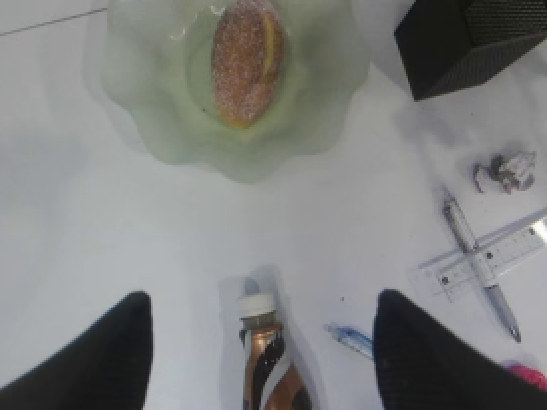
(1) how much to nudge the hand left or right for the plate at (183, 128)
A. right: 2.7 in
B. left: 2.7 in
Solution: B.
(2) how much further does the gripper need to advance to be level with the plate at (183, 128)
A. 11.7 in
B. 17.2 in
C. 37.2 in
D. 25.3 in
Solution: A.
